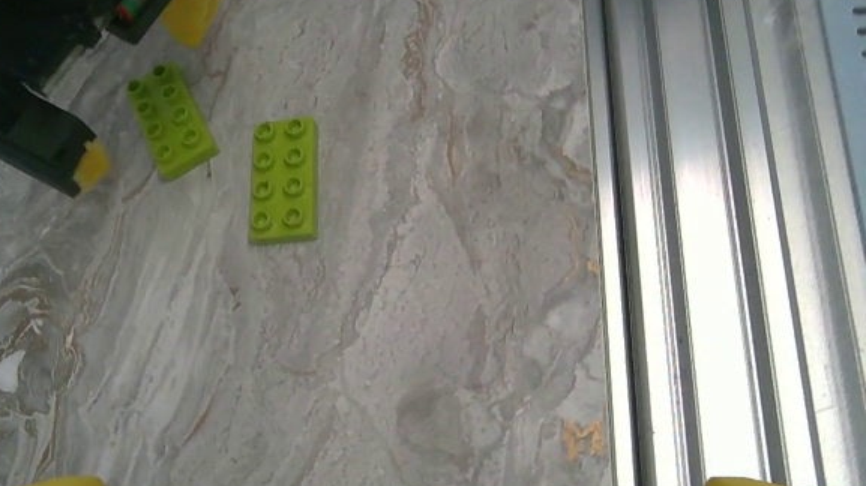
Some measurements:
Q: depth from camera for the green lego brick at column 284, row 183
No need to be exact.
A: ~282 mm
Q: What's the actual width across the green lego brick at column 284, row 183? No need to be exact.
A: ~34 mm
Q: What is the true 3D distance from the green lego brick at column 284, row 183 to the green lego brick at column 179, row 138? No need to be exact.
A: ~71 mm
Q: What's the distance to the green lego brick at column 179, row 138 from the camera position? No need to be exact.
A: ~307 mm
